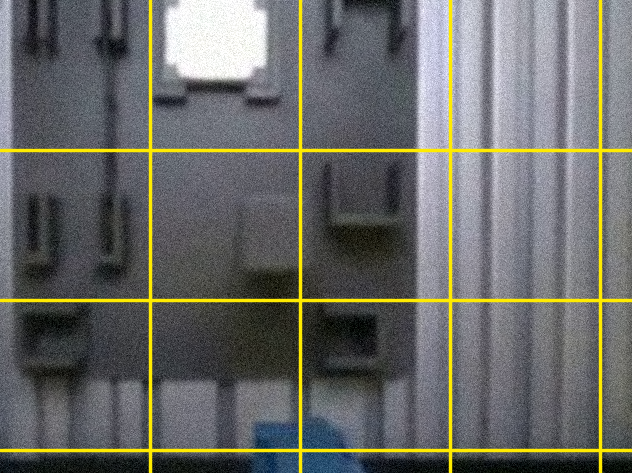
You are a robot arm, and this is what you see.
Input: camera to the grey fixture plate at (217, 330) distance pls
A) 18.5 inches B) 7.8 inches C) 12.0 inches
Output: A) 18.5 inches
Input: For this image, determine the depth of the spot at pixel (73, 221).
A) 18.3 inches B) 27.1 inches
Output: A) 18.3 inches
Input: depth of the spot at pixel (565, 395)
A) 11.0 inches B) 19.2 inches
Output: B) 19.2 inches
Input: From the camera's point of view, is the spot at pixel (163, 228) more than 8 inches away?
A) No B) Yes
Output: B) Yes
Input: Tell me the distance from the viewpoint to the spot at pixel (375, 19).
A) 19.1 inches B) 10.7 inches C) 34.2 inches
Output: A) 19.1 inches
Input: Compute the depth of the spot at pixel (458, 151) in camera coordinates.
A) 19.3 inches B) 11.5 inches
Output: A) 19.3 inches
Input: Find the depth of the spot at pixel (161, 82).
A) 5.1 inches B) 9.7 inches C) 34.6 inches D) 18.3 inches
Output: D) 18.3 inches
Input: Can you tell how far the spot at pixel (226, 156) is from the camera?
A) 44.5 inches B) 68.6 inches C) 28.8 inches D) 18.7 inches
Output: D) 18.7 inches
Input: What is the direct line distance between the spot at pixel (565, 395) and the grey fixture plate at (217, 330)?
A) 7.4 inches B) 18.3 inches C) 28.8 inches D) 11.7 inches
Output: A) 7.4 inches
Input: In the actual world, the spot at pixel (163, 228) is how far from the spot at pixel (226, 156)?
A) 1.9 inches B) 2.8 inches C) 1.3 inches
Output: A) 1.9 inches
